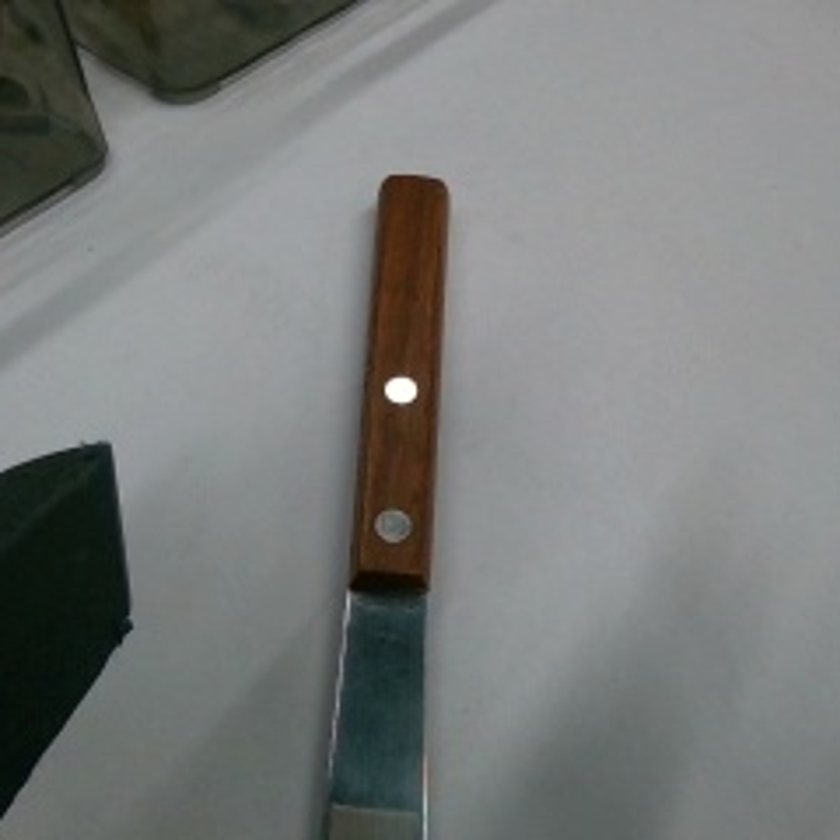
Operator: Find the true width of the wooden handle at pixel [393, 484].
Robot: I'd put it at 1.4 cm.
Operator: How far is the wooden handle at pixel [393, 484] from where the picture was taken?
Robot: Close to 13.0 cm.
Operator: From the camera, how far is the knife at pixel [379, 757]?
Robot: Looks like 11.1 cm.
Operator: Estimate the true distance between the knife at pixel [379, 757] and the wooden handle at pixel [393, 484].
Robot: I'd say 4.3 cm.
